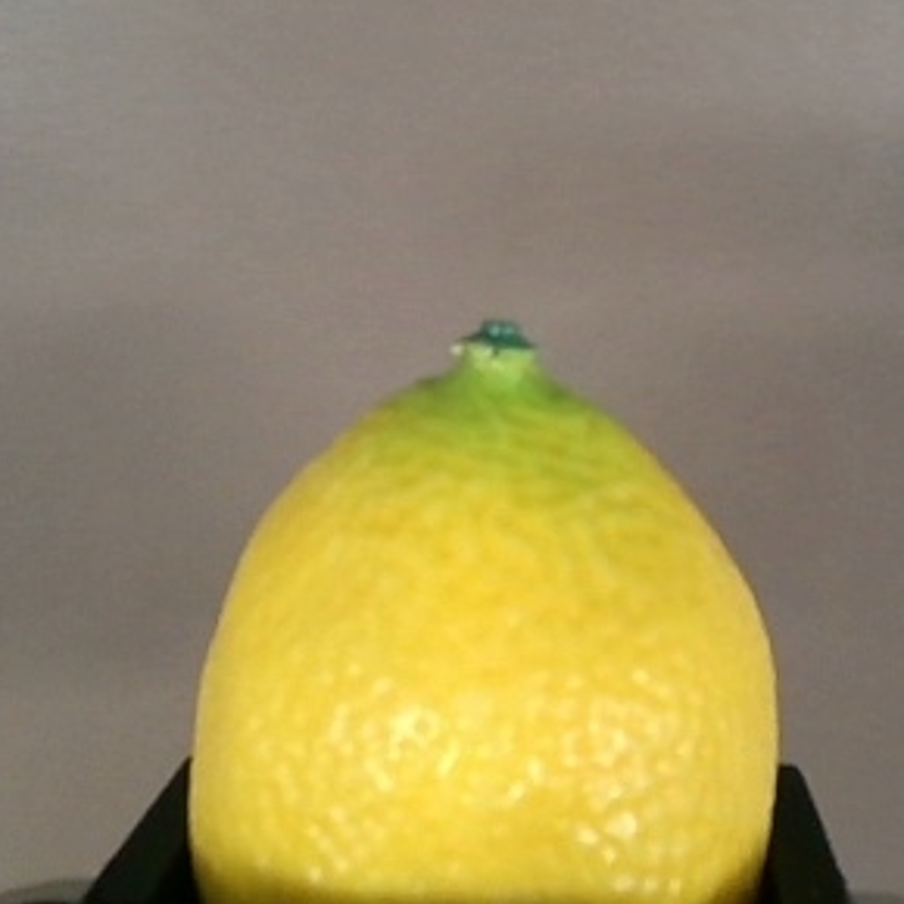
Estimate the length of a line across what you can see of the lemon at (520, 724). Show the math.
Real size ≈ 5.9 cm
Edges: (197, 724), (774, 724)
Apparent size = 774 - 197 = 577 px
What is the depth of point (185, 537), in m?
0.288
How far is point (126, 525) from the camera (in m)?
0.285
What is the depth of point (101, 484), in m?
0.282
